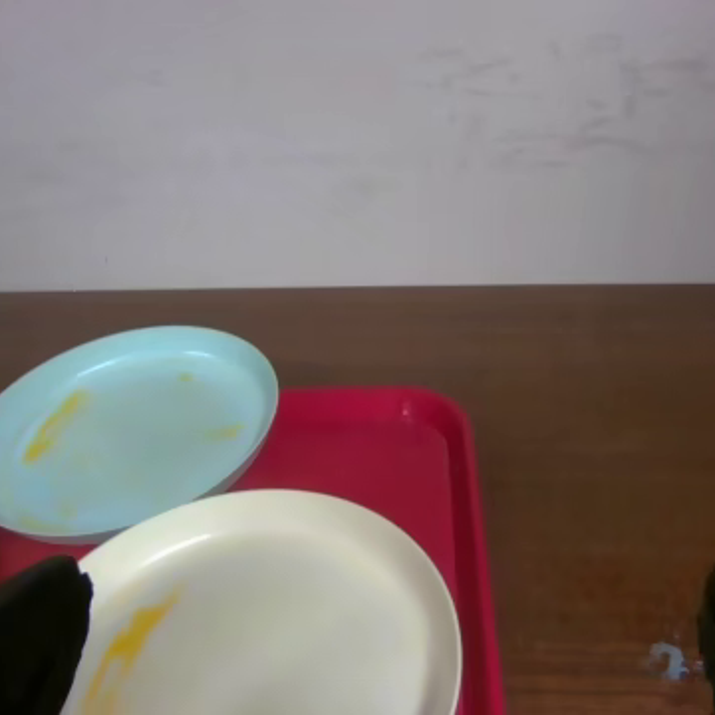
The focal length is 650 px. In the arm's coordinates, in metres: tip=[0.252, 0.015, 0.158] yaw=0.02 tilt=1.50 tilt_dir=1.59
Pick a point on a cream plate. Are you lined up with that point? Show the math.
Cream plate: pixel (275, 594)
Spot straight below the gripper: below the picture
Offset right in the picture ≈ -0.062 m
Offset up in the picture ≈ 0.141 m
Picture right, in the arm's axes = (cos(yaw), sin(yaw)) = (cos(0.02), sin(0.02)) = (1.000, 0.020)
Picture up, in the arm's axes = (-sin(yaw), cos(yaw)) = (-0.020, 1.000)
Move = offset right × picture right + offset up × picture up = -0.062 × (1.000, 0.020) + 0.141 × (-0.020, 1.000) = (-0.065, 0.140) m
Target = tip + move = (0.252, 0.015) + (-0.065, 0.140) = (0.187, 0.155) m
Length of the move = √((-0.065)² + 0.140²) = 0.154 m
Lined up (within 0.02 m)? 0.154 ≥ 0.02, so no
